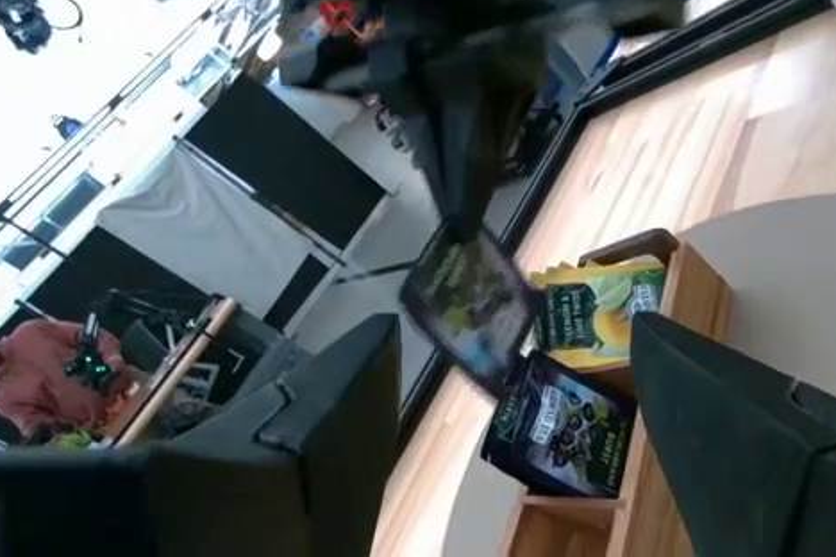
Input: In a horizontally flipped, selfie-style version of this photo, is the dark blue-black packet at pixel (x=567, y=423) on the right or left?
Output: Left
Input: With image rows numbered from the top starting at zero, is the row number of the dark blue-black packet at pixel (x=567, y=423) smaller than that of the yellow-green packet at pixel (x=597, y=307)?
Output: No
